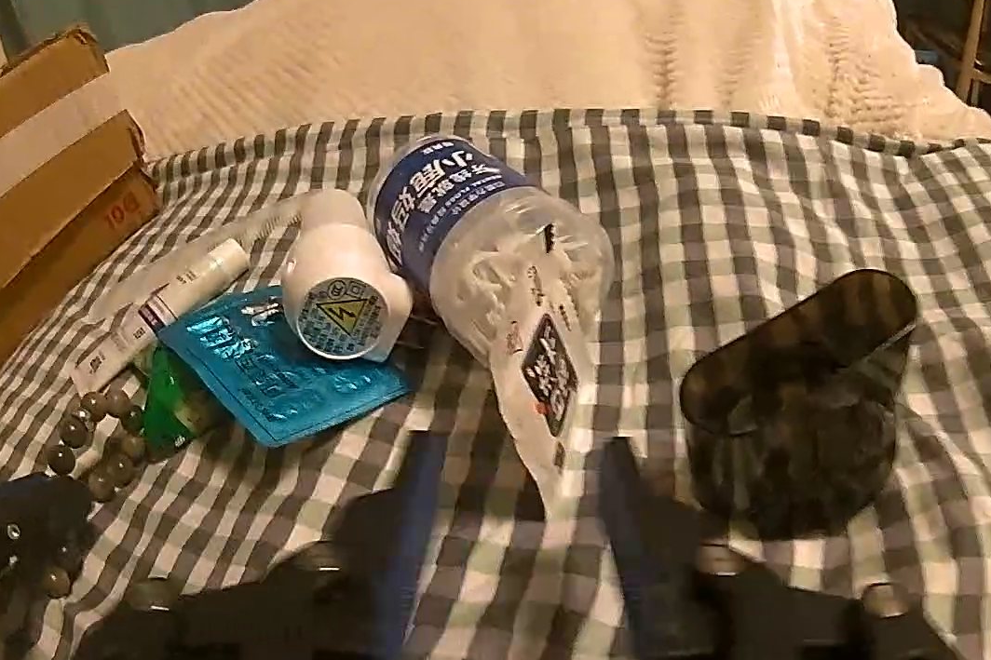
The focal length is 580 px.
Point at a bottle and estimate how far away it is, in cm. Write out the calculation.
Position in the image: (455, 217)
Edges: (430, 303), (553, 195)
Apparent size = sqrt((553 - 430)^2 + (303 - 195)^2) = 164 px
Real size ≈ 5.5 cm
Distance from the camera = focal length * real size / apparent size = 580 * 5.5 / 164 = 19.5 cm
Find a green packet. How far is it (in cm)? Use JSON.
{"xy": [182, 410], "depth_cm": 19.4}
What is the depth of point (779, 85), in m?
0.31
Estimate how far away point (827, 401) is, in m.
0.12
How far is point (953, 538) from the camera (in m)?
0.11
